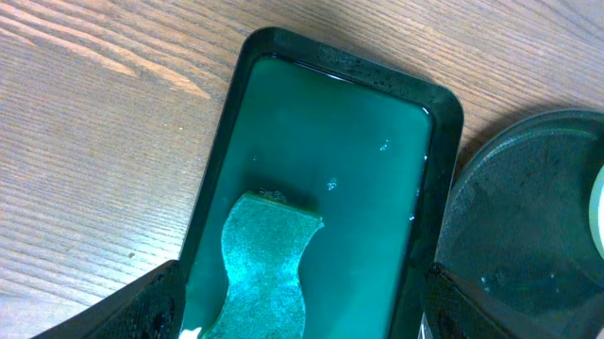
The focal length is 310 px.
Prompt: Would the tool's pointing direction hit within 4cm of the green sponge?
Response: No

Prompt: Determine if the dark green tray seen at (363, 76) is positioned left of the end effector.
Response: No

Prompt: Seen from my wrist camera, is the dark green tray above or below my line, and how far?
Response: Up 2.9cm

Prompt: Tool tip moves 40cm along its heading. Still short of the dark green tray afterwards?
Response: No

